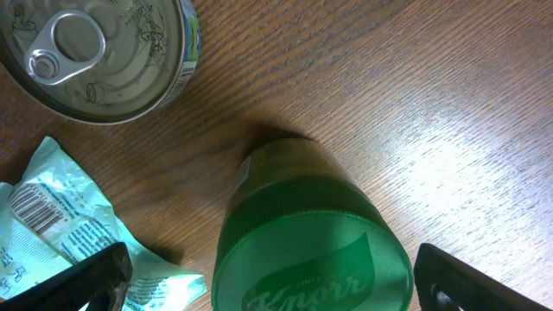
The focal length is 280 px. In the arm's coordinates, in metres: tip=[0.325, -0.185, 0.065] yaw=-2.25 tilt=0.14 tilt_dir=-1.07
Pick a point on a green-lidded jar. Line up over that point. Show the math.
Green-lidded jar: at (312, 256)
Where the gripper would land: (273, 257)
Offset right in the image ~ 0.011 m
Offset up in the image ~ 0.007 m
Image right, in the arm's axes = (cos(yaw), sin(yaw)) = (cos(-2.25), sin(-2.25)) = (-0.628, -0.778)
Image up, in the arm's axes = (-sin(yaw), cos(yaw)) = (0.778, -0.628)
Move = offset right * image right + offset up * image up = 0.011 * (-0.628, -0.778) + 0.007 * (0.778, -0.628) = (-0.001, -0.013) m
Target = tip + move = (0.325, -0.185) + (-0.001, -0.013) = (0.324, -0.198) m
Length of the move = sqrt((-0.001)**2 + (-0.013)**2) = 0.013 m
Lined up before the move (within 0.02 m)? 0.013 < 0.02, so yes
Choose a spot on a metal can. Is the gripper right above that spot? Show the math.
Metal can: at (100, 55)
Where the gripper would land: (273, 257)
Offset right in the image ~ -0.070 m
Offset up in the image ~ 0.066 m
Image right, in the arm's axes = (cos(yaw), sin(yaw)) = (cos(-2.25), sin(-2.25)) = (-0.628, -0.778)
Image up, in the arm's axes = (-sin(yaw), cos(yaw)) = (0.778, -0.628)
Move = offset right * image right + offset up * image up = -0.070 * (-0.628, -0.778) + 0.066 * (0.778, -0.628) = (0.095, 0.013) m
Target = tip + move = (0.325, -0.185) + (0.095, 0.013) = (0.420, -0.172) m
Length of the move = sqrt(0.095**2 + 0.013**2) = 0.096 m
Lined up (within 0.02 m)? 0.096 >= 0.02, so no
